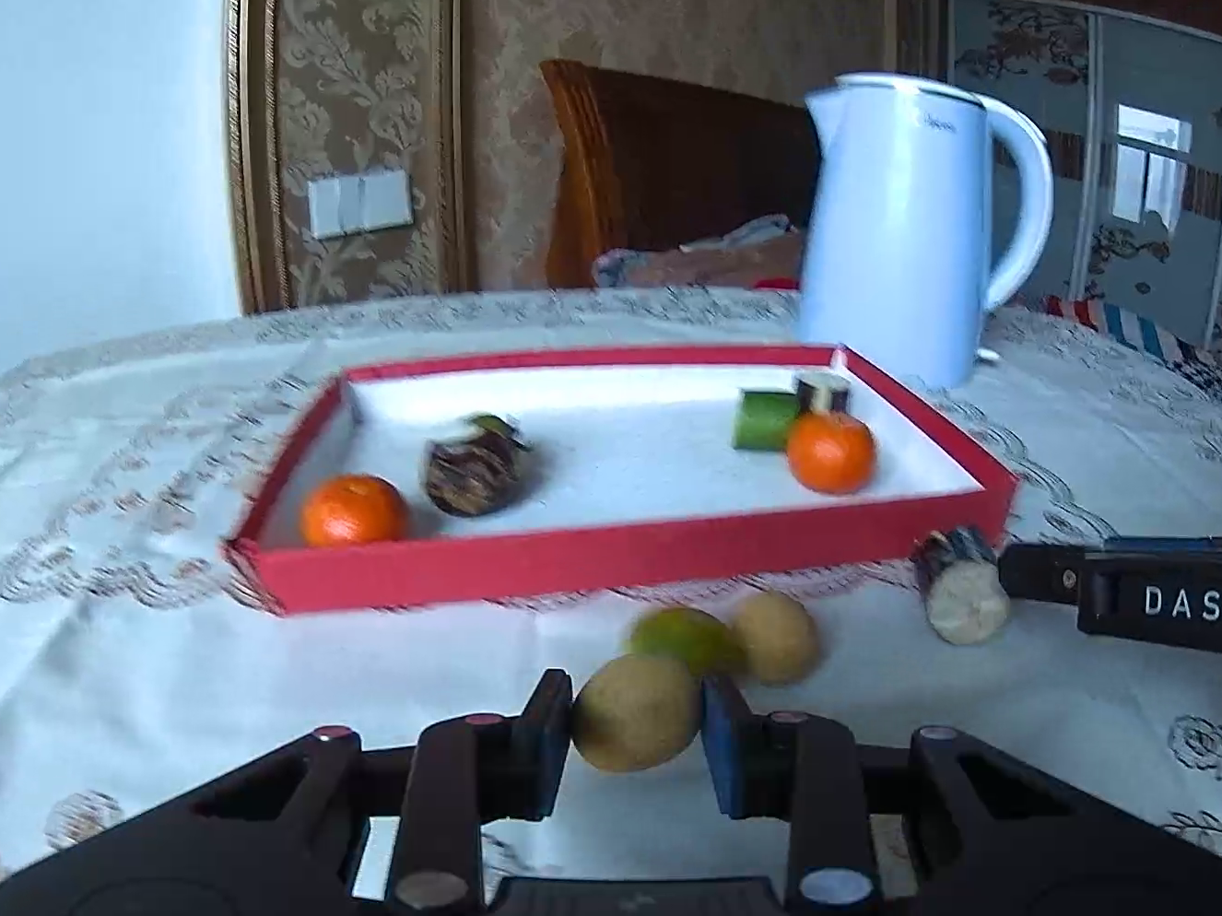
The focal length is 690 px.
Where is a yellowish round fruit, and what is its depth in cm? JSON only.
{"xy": [634, 716], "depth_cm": 13.9}
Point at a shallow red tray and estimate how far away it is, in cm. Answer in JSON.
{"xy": [644, 496], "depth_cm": 32.4}
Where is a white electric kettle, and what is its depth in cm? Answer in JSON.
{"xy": [900, 284], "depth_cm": 46.0}
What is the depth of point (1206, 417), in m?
0.489
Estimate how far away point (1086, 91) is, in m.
2.425
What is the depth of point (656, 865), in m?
0.160
